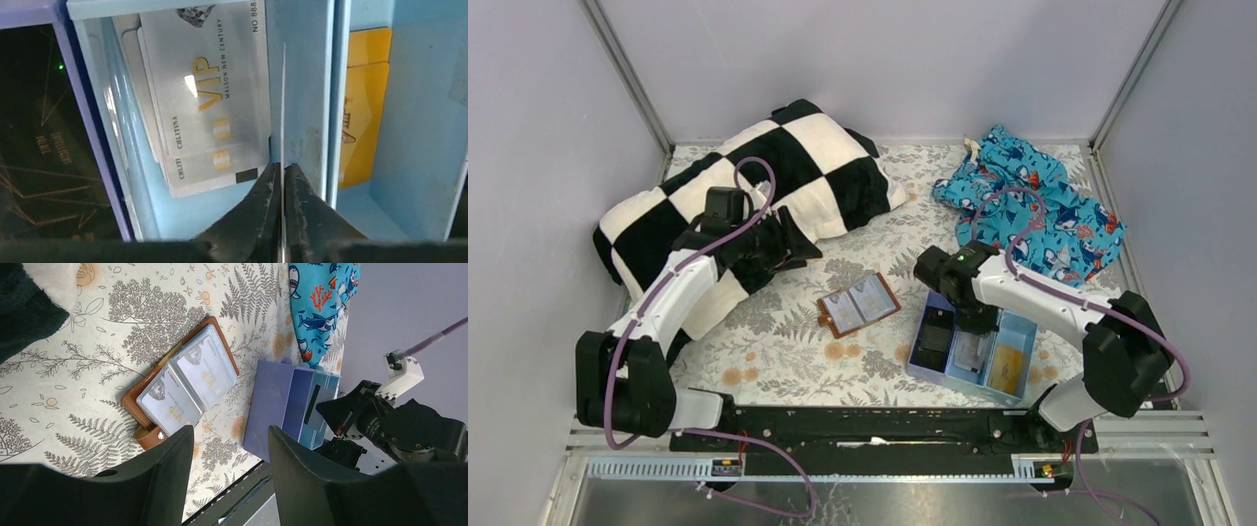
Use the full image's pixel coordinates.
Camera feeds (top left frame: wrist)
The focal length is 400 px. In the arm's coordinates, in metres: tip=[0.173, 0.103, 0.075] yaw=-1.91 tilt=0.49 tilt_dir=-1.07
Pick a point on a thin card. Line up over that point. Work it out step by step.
Thin card: pixel (283, 100)
Spot straight below the gripper: (242, 100)
Error right in the image ≈ 0.015 m
Error up in the image ≈ 0.006 m
Image right, in the arm's axes = (cos(yaw), sin(yaw)) = (cos(-1.91), sin(-1.91)) = (-0.333, -0.943)
Image up, in the arm's axes = (-sin(yaw), cos(yaw)) = (0.943, -0.333)
Move = error right × image right + error up × image up = 0.015 × (-0.333, -0.943) + 0.006 × (0.943, -0.333) = (0.001, -0.016) m
New position = tip + move = (0.173, 0.103) + (0.001, -0.016) = (0.174, 0.087) m
Length of the move = √(0.001² + (-0.016)²) = 0.016 m
Already lined up (within 0.02 m)? 0.016 < 0.02, so yes
